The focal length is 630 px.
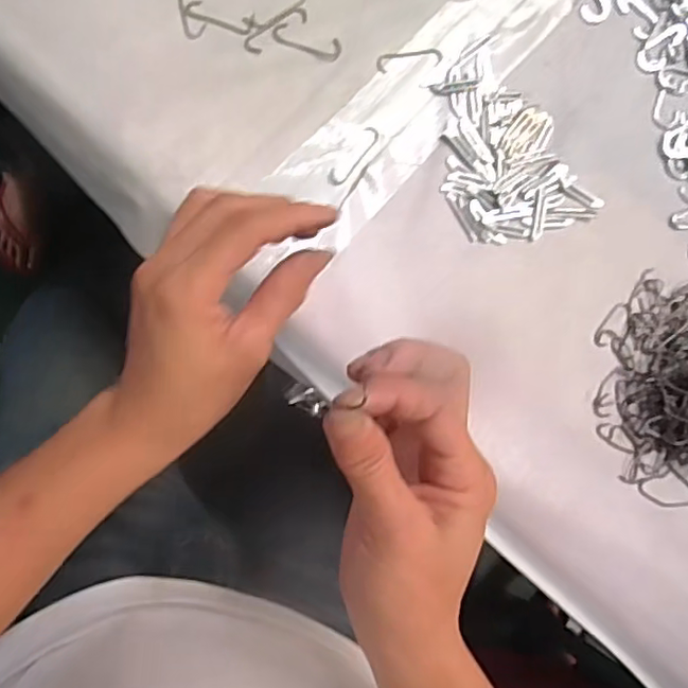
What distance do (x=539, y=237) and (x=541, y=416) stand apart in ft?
0.377

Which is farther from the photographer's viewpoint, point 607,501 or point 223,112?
point 607,501

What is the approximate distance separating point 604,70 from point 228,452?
43.0 cm

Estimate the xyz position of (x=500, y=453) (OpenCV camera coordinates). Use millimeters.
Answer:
(97, 69, 412)

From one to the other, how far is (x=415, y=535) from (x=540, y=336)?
0.225 meters

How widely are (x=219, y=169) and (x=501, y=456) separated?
253 millimetres

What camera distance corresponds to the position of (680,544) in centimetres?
43.1

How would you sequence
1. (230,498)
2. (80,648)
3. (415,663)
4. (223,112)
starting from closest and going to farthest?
(415,663) → (80,648) → (223,112) → (230,498)

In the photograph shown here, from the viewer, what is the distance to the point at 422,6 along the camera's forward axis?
0.416m

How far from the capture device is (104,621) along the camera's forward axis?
0.351 metres

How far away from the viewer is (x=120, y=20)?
36.8 cm

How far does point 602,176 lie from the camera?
438mm

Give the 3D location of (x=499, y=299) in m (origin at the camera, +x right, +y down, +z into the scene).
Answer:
(0.098, -0.028, 0.418)

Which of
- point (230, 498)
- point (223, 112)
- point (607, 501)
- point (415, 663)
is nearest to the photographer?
point (415, 663)

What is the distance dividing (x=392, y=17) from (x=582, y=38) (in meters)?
0.130

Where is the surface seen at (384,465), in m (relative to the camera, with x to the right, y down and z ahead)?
(0.014, 0.046, 0.239)

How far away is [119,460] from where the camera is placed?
264mm

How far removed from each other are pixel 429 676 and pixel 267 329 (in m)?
0.157

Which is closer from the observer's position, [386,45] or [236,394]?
[236,394]

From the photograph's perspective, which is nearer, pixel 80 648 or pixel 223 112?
pixel 80 648

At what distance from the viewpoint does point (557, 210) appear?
0.427 meters

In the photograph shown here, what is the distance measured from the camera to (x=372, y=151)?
1.327 feet

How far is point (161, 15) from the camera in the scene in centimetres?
37.6
